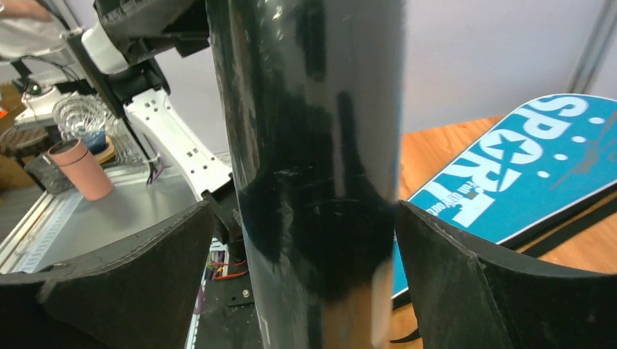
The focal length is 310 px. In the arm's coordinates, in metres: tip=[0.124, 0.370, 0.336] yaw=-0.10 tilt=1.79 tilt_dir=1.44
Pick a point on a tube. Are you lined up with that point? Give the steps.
Tube: at (309, 52)
Going straight down, the gripper lands at: (292, 210)
Gap right in the image ≈ 0.019 m
Gap up in the image ≈ -0.010 m (as if seen from straight overhead; perspective puts the point's pixel above the landing spot)
Image right, in the arm's axes = (cos(yaw), sin(yaw)) = (cos(-0.10), sin(-0.10)) = (0.995, -0.100)
Image up, in the arm's axes = (-sin(yaw), cos(yaw)) = (0.100, 0.995)
Move = gap right * image right + gap up * image up = 0.019 * (0.995, -0.100) + (-0.010) * (0.100, 0.995) = (0.018, -0.012) m
New position = tip + move = (0.124, 0.370) + (0.018, -0.012) = (0.142, 0.358) m
Distance to move = sqrt(0.018^2 + (-0.012)^2) = 0.022 m
Lined up (within 0.02 m)? 0.022 >= 0.02, so no
